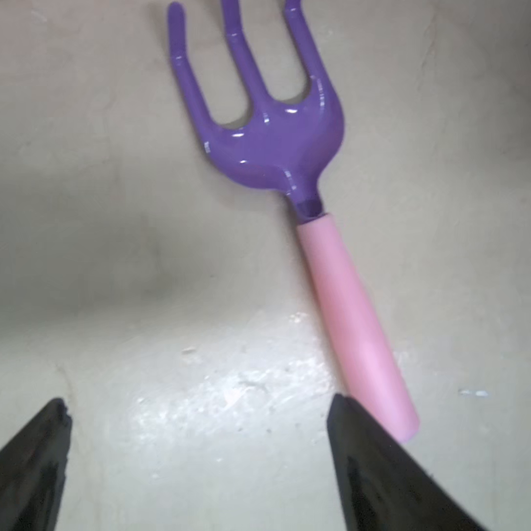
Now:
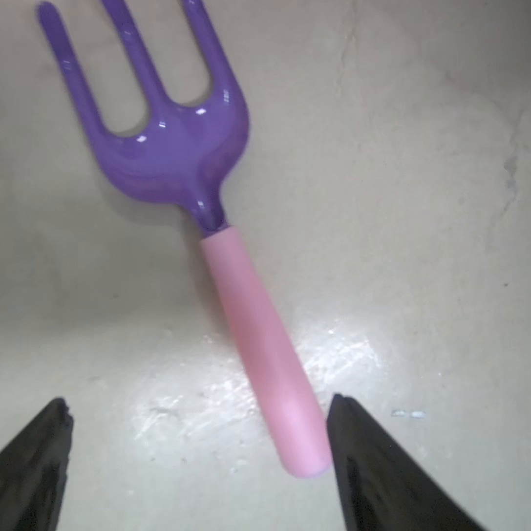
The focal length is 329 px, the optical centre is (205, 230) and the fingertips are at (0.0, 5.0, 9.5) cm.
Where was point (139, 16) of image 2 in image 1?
[244, 20]
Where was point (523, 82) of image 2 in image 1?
out of view
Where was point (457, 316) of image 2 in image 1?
[517, 305]
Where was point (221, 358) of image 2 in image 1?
[307, 336]
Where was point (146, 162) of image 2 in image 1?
[249, 153]
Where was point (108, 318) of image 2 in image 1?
[204, 295]
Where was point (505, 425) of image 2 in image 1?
out of view
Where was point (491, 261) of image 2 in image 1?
out of view
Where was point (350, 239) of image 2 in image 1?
[425, 231]
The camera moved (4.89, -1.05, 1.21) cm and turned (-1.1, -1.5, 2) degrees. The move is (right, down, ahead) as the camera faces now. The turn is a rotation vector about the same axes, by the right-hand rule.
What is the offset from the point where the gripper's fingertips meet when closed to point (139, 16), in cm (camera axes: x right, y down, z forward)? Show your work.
In image 1: (244, 20)
Lens distortion: small
Corrected for the turn = (244, 20) rotated by (1.1, 1.5, -2) degrees = (246, 9)
Disparity in x = 246 − 139 = 107 px
Pixels from centre = 246 − 205 = 41 px
Depth = (focal length × move right − pixels from centre × move ahead) ÷ disparity = (329 × 4.89 − 41 × 1.21) ÷ 107 = (1608.81 − 49.61) ÷ 107 = 1559.2 ÷ 107 = 14.6 cm
Right of the camera ≈ -2.9 cm
Down from the camera ≈ -8.9 cm
From the fingertips = (right, down, depth) − fingertips = (-2.9, -8.9, 14.6) − (0.0, 5.0, 9.5) = (-2.9, -13.9, 5.1) cm
Between the fingers? no
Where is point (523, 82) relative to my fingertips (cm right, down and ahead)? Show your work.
In image 1: out of view, so can't triangulate
Estimated depth ≈ 14.9 cm
Right of the camera ≈ 14.5 cm
Down from the camera ≈ -6.3 cm
From the fingertips = (right, down, depth) − fingertips = (14.5, -6.3, 14.9) − (0.0, 5.0, 9.5) = (14.5, -11.3, 5.4) cm
Between the fingers? no
